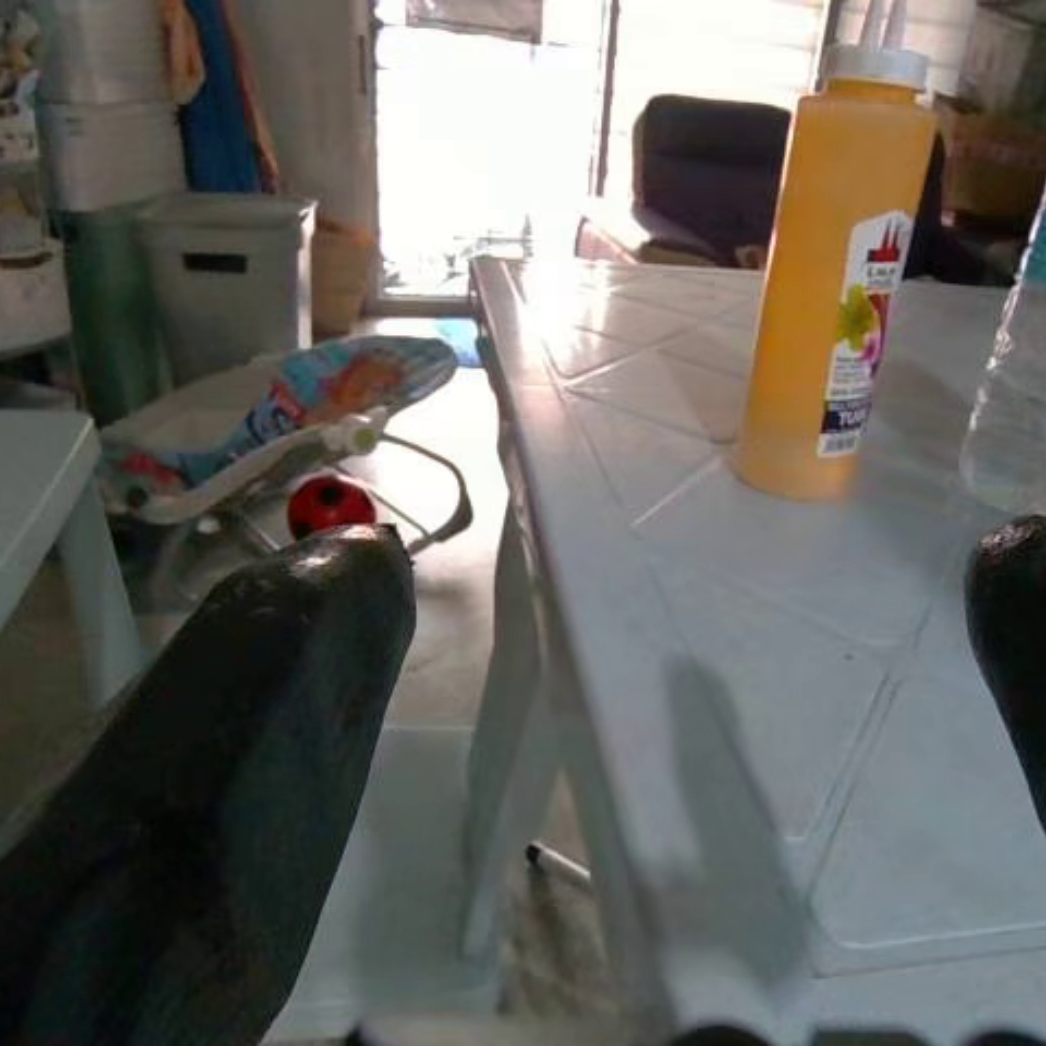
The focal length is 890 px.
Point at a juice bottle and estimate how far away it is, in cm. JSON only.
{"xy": [861, 136], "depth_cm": 31.4}
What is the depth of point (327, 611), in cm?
7.6
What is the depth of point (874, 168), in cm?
31.8
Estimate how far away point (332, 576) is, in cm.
8.0
